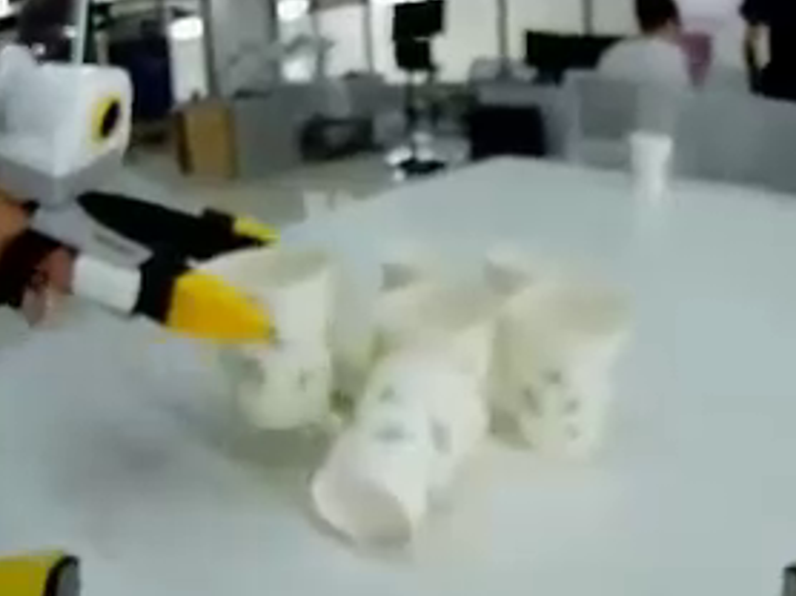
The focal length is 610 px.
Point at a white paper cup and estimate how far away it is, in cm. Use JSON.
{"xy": [562, 333], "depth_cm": 32.0}
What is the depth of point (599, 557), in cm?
26.5
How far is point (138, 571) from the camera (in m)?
0.26
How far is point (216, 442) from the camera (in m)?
0.37
